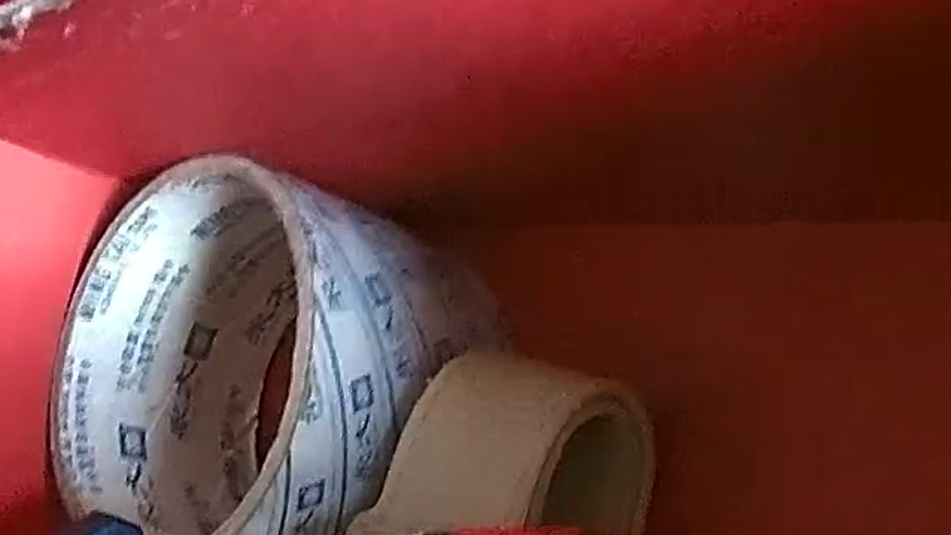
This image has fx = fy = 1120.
Input: Do you know how wide the tape roll at (x=507, y=443) is? Roughly is fine. Tell me briefly.
Output: The estimated width of the tape roll at (x=507, y=443) is 5cm.
